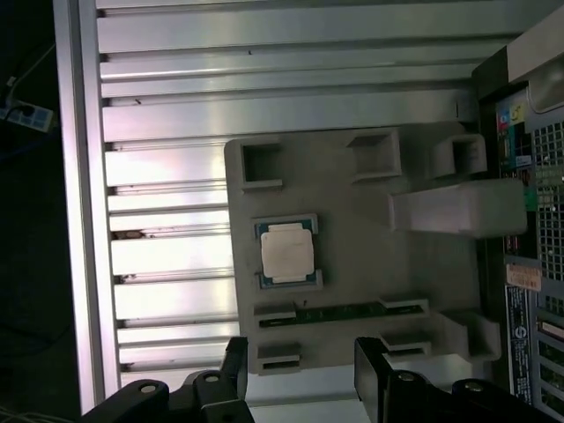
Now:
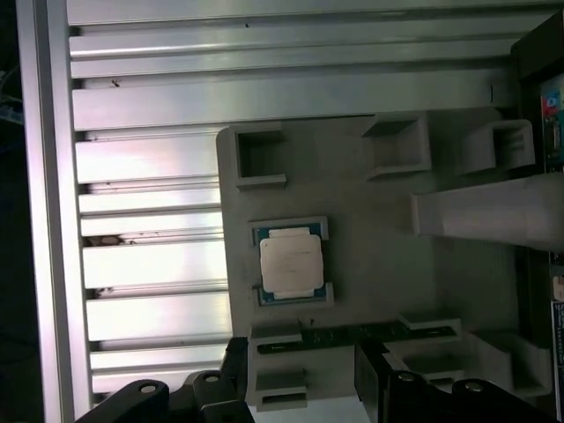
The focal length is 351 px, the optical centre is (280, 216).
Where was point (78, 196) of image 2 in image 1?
[107, 197]
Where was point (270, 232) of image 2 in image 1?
[270, 227]
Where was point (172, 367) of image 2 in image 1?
[186, 341]
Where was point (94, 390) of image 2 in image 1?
[121, 361]
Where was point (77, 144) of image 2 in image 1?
[106, 153]
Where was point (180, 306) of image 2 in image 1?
[193, 290]
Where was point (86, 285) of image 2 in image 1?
[114, 272]
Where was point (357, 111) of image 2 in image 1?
[342, 125]
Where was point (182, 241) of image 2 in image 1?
[195, 234]
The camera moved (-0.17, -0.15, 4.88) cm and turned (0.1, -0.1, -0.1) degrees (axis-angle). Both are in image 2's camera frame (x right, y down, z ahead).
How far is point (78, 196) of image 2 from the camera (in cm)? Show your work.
Same point in image 1: (107, 197)
Lens distortion: small
Without the rotation = (107, 197) rotated by (-0.1, 0.1, 0.1) degrees = (108, 197)
Disparity in x = 108 − 78 = 30 px
Pixels from centre = 108 − 280 = -172 px
Depth = (focal length × move right − pixels from centre × move ahead) / disparity = (351 × (-0.17) − (-172) × 4.88) / 30 = (-59.67 − (-839.36)) / 30 = 779.69 / 30 = 26.0 cm
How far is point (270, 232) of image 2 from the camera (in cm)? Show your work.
Same point in image 1: (270, 227)
Lens distortion: small
Without the rotation = (270, 227) rotated by (-0.1, 0.1, 0.1) degrees = (271, 228)
Disparity in y = 228 − 232 = -4 px, too small to triangulate
Depth by eye ≈ 24.5 cm
